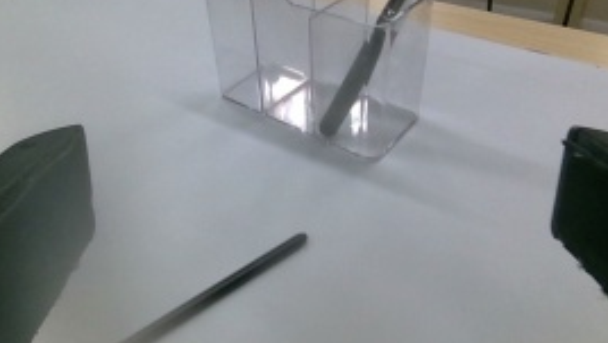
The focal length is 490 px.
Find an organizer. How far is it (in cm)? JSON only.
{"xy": [291, 71], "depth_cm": 28.6}
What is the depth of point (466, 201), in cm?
25.3
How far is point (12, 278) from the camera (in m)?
0.066
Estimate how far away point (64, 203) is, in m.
0.079
